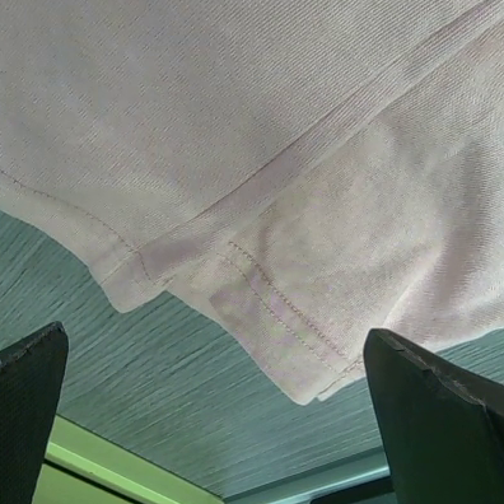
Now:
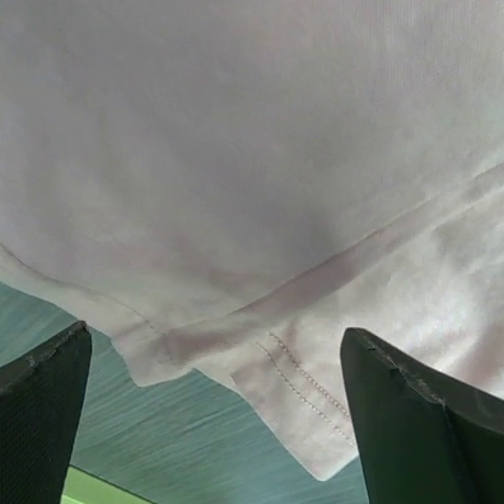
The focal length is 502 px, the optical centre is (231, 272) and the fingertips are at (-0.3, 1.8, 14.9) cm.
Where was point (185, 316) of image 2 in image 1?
[157, 227]
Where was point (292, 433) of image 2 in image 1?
[267, 354]
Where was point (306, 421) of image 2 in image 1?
[280, 342]
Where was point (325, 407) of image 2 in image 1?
[298, 328]
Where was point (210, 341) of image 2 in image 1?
[182, 250]
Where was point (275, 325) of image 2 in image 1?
[240, 225]
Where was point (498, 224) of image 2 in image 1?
[443, 109]
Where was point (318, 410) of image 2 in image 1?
[293, 330]
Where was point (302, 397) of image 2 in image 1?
[276, 316]
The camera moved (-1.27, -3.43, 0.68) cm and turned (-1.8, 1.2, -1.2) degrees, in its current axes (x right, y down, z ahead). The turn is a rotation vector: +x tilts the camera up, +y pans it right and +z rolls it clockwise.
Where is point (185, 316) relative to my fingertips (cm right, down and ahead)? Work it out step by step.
In image 1: (157, 227)
Lens distortion: small
Without the rotation = (157, 227) rotated by (1.8, -1.2, 1.2) degrees = (147, 209)
Parallax in y = 209 - 316 = -107 px
Pixels from centre = 209 - 272 = -63 px
Depth = (focal length × move down - pixels from centre × move ahead) / parallax = (502 × (-3.43) - (-63) × 0.68) / (-107) = (-1721.86 - (-42.84)) / (-107) = -1679.02 / (-107) = 15.7 cm
Right of the camera = (x - centre x) × depth / focal length = (185 - 231) × 15.7 / 502 = -1.4 cm
Down from the camera = (y - centre y) × depth / focal length = (316 - 272) × 15.7 / 502 = 1.4 cm
From the fingertips = (right, down, depth) - fingertips = (-1.4, 1.4, 15.7) - (-0.3, 1.8, 14.9) = (-1.1, -0.4, 0.8) cm
Between the fingers? maybe
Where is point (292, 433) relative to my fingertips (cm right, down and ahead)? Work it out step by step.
In image 1: (267, 354)
Lens distortion: small
Without the rotation = (267, 354) rotated by (1.8, -1.2, 1.2) degrees = (255, 338)
Parallax in y = 338 - 433 = -95 px
Pixels from centre = 338 - 272 = 66 px
Depth = (focal length × move down - pixels from centre × move ahead) / parallax = (502 × (-3.43) - 66 × 0.68) / (-95) = (-1721.86 - 44.88) / (-95) = -1766.74 / (-95) = 18.6 cm
Right of the camera = (x - centre x) × depth / focal length = (292 - 231) × 18.6 / 502 = 2.3 cm
Down from the camera = (y - centre y) × depth / focal length = (433 - 272) × 18.6 / 502 = 6.0 cm
From the fingertips = (right, down, depth) - fingertips = (2.3, 6.0, 18.6) - (-0.3, 1.8, 14.9) = (2.6, 4.2, 3.7) cm
Between the fingers? no
